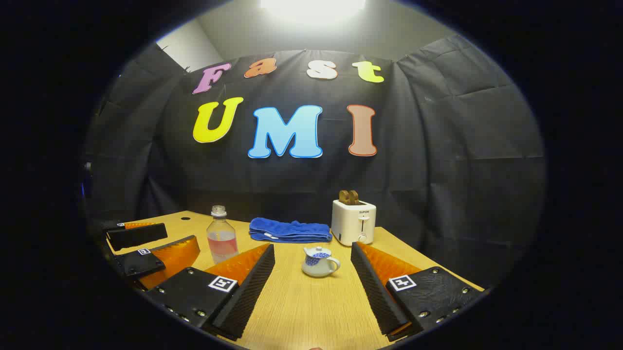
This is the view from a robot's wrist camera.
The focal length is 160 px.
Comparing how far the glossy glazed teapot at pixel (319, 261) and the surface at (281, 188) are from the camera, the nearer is the glossy glazed teapot at pixel (319, 261).
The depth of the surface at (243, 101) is 72 cm.
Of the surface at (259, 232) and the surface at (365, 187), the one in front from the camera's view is the surface at (259, 232).
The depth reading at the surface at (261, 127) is 70 cm.
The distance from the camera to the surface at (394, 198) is 73 cm.
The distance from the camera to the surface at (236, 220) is 71 cm.
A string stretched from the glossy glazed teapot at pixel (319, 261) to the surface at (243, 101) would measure 92 cm.
